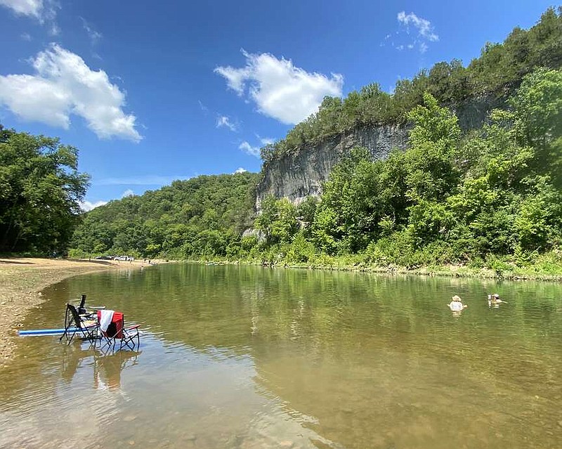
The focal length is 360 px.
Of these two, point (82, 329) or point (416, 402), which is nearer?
point (416, 402)

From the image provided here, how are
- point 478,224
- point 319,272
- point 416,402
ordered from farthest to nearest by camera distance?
point 319,272 > point 478,224 > point 416,402

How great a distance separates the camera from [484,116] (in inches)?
2100

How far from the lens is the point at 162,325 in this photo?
13.9 meters

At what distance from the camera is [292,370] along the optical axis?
8.86 meters

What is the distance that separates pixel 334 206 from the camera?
64438mm

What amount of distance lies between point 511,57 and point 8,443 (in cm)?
6447

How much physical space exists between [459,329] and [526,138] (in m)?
35.6

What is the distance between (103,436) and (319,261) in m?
50.0

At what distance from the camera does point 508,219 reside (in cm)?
3450

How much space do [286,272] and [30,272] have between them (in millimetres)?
27887

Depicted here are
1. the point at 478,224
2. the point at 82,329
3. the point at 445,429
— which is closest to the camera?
the point at 445,429

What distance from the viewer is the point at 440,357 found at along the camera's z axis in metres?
9.60

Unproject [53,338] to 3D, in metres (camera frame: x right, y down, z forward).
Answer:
(-7.56, 3.79, 11.83)

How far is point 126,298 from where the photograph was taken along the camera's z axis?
20922 mm

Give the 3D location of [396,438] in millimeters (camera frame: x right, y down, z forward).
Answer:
(1787, 3313, 5496)

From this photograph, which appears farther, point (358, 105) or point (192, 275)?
point (358, 105)

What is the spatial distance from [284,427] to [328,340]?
577 cm

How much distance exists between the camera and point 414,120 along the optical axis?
58344 millimetres

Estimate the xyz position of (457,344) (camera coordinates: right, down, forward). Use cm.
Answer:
(534, 363, 1075)

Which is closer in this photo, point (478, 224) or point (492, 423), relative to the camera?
point (492, 423)

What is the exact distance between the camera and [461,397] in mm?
7074

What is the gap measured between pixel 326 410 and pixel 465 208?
3925cm
